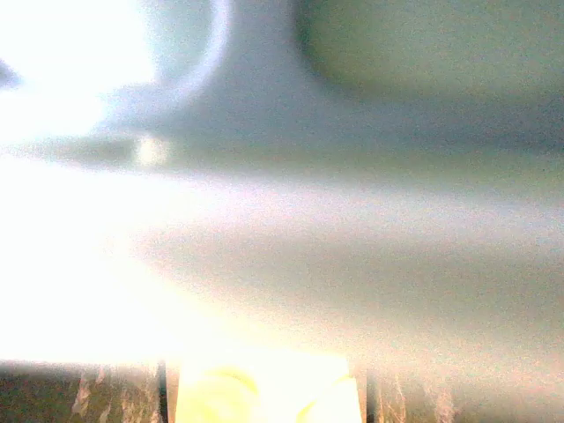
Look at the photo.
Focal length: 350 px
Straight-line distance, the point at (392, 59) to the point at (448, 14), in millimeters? Looks like 27 mm.
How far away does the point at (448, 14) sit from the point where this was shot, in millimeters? It's roughly 137 mm from the lens.
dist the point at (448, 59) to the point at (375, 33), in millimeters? Roughly 31 mm in a straight line.
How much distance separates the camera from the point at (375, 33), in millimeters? 140 mm.
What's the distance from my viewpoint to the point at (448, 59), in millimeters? It's roughly 140 mm from the lens.
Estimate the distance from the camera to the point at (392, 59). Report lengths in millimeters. Its depth is about 142 mm.
